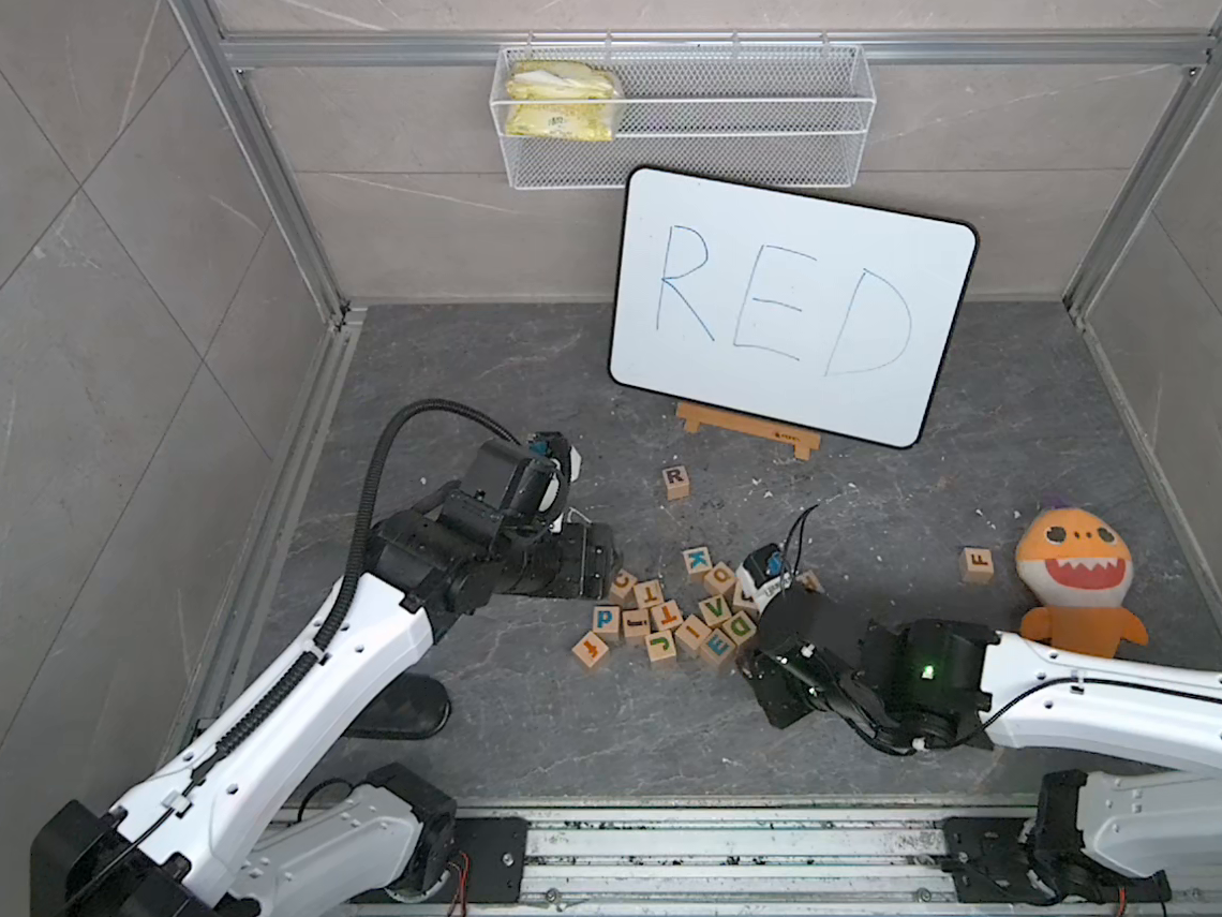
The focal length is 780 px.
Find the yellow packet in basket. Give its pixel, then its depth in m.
(562, 102), 0.888 m
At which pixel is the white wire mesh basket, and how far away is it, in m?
(578, 114), 0.888 m
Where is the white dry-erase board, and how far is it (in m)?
(739, 297), 0.981 m
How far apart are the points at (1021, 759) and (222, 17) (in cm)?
122.0
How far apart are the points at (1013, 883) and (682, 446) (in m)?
0.585
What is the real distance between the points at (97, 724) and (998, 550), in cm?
99.6
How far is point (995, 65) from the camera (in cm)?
97.7
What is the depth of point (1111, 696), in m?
0.489
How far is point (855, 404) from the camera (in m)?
0.964
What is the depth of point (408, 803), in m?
0.649
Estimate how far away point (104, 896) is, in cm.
42.8
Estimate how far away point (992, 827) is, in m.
0.765
